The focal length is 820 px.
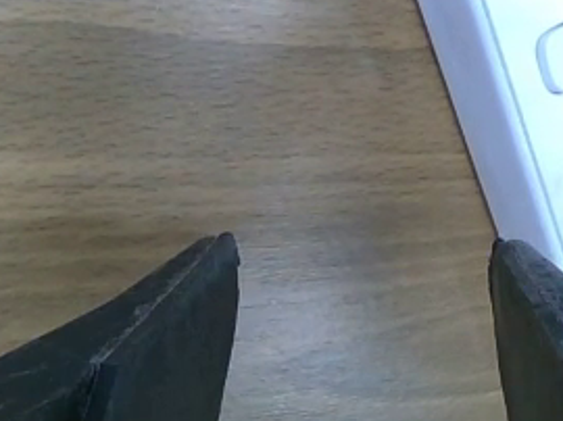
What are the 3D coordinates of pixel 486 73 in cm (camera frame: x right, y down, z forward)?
(4.6, -3.1, 17.9)

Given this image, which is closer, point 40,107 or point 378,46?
point 40,107

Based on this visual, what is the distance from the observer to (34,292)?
18.1 cm

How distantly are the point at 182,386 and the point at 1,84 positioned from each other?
0.083 metres

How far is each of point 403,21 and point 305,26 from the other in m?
0.026

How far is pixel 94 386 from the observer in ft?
0.291

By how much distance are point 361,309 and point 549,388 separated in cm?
11.1

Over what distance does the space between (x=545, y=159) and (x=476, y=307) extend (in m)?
0.054

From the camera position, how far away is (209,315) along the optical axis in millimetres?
137

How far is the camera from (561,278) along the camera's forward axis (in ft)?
0.377

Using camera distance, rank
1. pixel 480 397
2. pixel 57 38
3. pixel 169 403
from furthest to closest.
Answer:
pixel 480 397, pixel 57 38, pixel 169 403

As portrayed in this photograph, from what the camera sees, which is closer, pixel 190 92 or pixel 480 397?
pixel 190 92

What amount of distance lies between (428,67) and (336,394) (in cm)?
8.6

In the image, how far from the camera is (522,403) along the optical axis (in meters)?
0.120

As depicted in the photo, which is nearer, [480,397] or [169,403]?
[169,403]

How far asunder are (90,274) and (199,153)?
0.035 metres

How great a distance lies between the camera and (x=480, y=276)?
0.218 metres

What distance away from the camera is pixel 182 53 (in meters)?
0.182

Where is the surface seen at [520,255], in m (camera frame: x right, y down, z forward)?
(0.039, 0.007, 0.129)

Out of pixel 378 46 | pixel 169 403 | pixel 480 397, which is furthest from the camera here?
pixel 480 397

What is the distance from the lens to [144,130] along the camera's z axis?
0.598 ft

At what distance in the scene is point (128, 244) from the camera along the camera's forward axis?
0.186m

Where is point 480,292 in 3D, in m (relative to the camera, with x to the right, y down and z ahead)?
(0.054, 0.022, 0.219)
